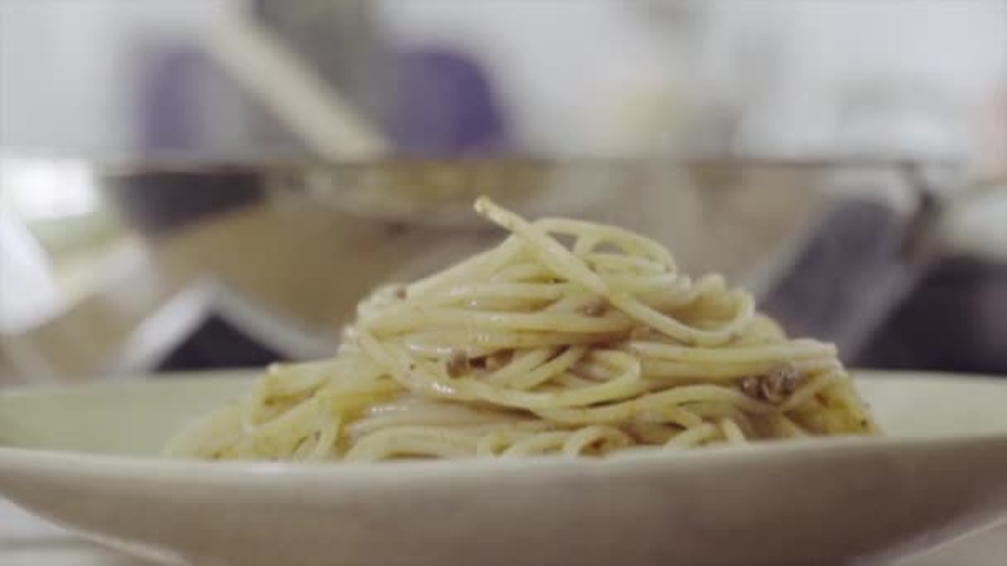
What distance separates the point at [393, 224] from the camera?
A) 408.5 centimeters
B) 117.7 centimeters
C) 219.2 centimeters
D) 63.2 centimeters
D
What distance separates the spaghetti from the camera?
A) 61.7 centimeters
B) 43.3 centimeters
B
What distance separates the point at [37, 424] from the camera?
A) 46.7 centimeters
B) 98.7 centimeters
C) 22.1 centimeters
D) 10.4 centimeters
A
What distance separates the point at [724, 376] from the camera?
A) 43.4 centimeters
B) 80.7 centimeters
A
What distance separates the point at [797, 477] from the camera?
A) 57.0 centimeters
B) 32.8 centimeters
B
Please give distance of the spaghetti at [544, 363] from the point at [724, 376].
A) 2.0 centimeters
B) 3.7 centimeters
B
